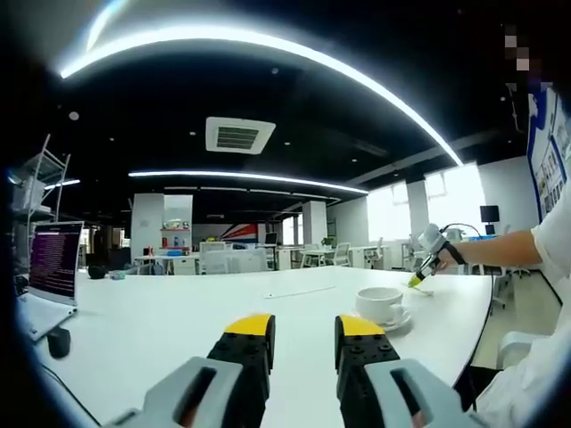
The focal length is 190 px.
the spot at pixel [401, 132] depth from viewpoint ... 2.63 metres.
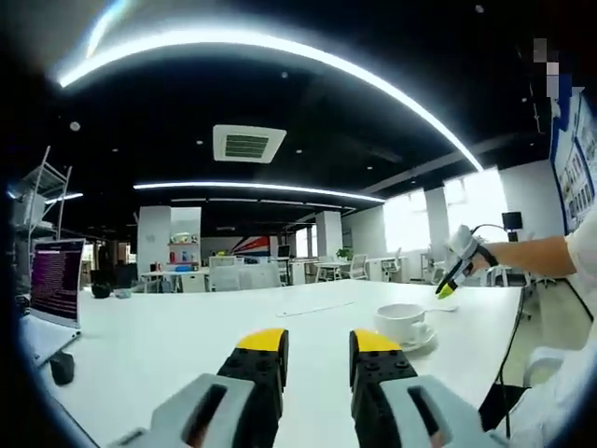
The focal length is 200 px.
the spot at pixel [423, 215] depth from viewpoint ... 4.80 metres.
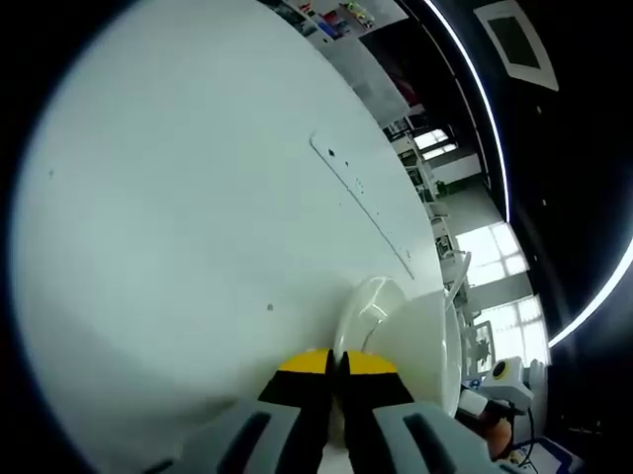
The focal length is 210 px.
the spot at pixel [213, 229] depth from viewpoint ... 0.09 metres.
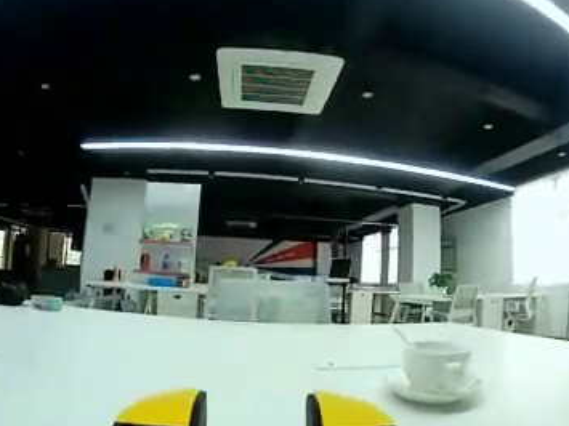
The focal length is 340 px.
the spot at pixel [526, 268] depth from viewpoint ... 4.60 metres.
